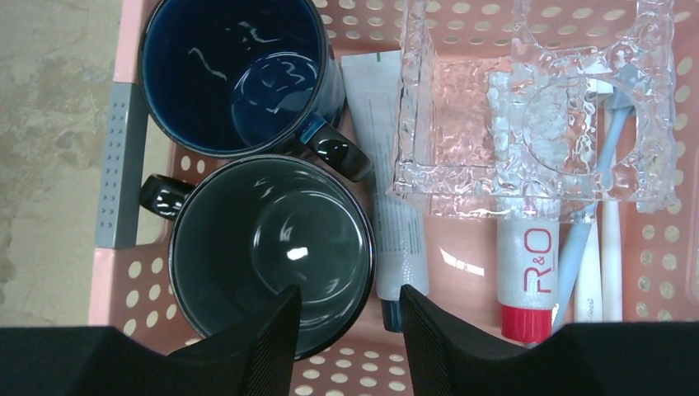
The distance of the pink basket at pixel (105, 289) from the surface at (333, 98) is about 14.3 cm.
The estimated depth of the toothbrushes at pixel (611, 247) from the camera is 21.1 cm.
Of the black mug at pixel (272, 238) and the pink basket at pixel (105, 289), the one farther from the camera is the black mug.
